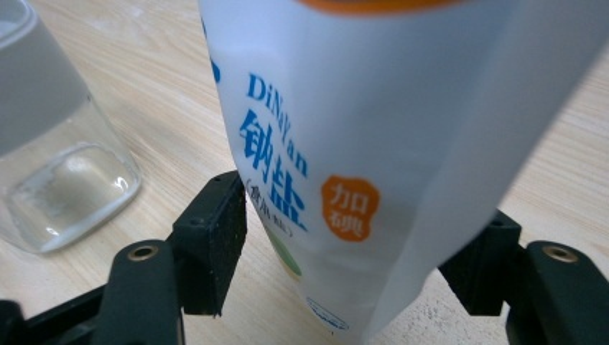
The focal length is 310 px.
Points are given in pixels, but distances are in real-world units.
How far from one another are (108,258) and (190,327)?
0.202 feet

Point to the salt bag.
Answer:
[374,144]

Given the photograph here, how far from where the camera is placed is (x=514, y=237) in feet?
0.23

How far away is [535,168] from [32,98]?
0.892 feet

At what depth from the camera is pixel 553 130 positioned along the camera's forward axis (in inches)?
8.92

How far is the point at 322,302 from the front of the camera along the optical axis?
3.68 inches

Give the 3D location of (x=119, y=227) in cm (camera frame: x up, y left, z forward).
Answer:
(-3.2, 10.5, 17.7)

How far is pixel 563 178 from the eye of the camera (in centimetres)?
19.9

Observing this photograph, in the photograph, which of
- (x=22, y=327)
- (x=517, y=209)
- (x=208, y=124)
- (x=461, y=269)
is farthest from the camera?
(x=208, y=124)

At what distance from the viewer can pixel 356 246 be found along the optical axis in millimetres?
60

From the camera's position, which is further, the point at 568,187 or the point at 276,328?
the point at 568,187

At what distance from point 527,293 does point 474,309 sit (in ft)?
0.05

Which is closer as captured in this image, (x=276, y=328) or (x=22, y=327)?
(x=22, y=327)

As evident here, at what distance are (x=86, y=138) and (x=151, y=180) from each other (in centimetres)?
6.6

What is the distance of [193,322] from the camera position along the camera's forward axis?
14.6cm

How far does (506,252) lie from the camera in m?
0.07

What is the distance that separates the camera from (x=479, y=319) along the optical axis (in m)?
0.15

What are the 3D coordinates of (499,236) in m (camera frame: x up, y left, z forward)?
(-0.015, -0.044, 0.071)
